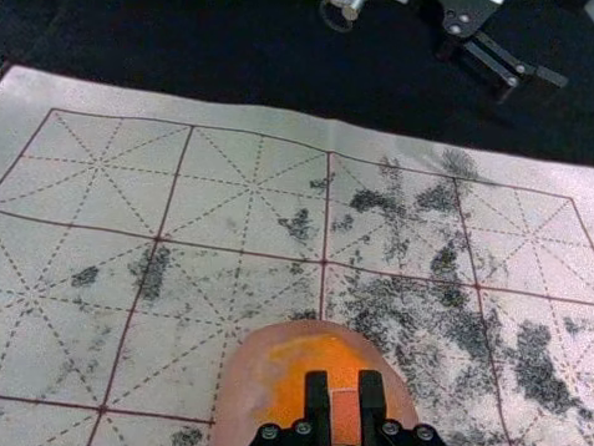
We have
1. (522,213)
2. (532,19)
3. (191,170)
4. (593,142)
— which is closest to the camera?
(191,170)

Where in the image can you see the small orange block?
(345, 420)

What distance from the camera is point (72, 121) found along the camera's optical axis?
34.1cm

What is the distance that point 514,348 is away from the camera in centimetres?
27.8

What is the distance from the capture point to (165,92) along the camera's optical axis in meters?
0.38

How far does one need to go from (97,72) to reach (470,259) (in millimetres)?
306

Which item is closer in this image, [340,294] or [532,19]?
[340,294]

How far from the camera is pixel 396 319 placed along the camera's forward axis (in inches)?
10.96

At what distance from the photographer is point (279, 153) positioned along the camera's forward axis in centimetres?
35.1

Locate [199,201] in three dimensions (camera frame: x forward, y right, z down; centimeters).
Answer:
(31.2, -6.1, -1.4)

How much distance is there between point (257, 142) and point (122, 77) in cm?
12.0

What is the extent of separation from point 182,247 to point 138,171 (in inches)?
2.66

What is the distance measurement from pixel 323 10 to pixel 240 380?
0.22 metres

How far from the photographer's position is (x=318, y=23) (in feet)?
1.59

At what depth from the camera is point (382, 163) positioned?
36.4 cm

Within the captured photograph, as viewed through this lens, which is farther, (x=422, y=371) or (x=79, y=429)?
(x=422, y=371)

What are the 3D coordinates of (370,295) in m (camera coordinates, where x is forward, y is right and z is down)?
(0.286, 0.043, 0.043)

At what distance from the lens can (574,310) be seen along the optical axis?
0.992 feet
